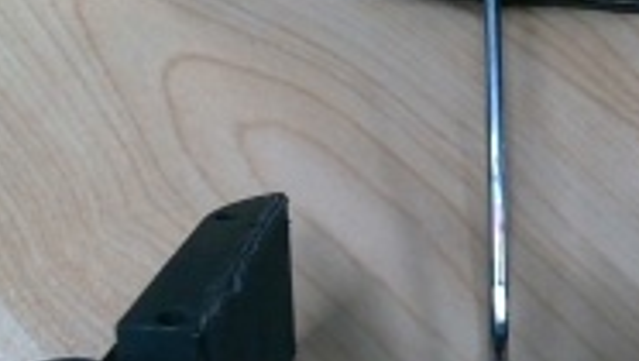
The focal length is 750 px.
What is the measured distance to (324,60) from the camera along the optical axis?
0.14 m

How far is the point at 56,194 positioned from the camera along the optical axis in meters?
0.13

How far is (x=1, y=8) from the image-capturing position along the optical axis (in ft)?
0.51

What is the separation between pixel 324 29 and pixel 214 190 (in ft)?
0.13

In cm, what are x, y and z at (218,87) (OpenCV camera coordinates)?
(-1.7, -1.6, 13.8)

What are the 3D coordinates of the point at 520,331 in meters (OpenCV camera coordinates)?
(0.029, 0.022, 0.104)

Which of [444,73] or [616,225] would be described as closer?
[616,225]

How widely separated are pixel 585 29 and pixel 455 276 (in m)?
0.06

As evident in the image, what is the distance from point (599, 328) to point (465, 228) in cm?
2.5

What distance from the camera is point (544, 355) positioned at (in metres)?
0.10

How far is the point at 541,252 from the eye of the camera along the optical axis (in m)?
0.11

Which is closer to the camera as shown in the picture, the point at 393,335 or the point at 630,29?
the point at 393,335

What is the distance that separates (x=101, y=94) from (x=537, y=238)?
81 mm

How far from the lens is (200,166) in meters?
0.13

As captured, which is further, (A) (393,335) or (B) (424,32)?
(B) (424,32)

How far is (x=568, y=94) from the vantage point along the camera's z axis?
0.412ft

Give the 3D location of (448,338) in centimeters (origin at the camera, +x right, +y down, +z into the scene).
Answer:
(1.9, 2.3, 10.6)

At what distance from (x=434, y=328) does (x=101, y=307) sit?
0.05 metres

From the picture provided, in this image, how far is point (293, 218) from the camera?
4.75 inches

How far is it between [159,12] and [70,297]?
0.194 feet

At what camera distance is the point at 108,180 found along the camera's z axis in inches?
5.11
